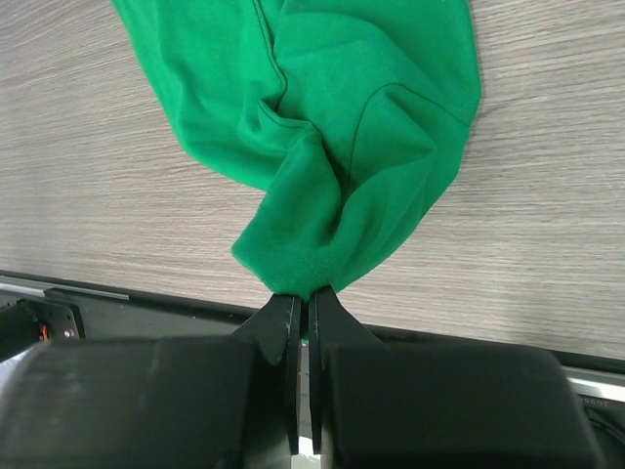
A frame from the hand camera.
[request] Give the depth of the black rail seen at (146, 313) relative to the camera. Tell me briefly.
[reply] Close to 40.9 centimeters.
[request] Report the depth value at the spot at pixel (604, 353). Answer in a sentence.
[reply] The camera is 22.7 centimeters from the spot at pixel (604, 353).
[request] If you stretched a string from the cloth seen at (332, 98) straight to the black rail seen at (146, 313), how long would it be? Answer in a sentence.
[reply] It's about 30.9 centimeters.
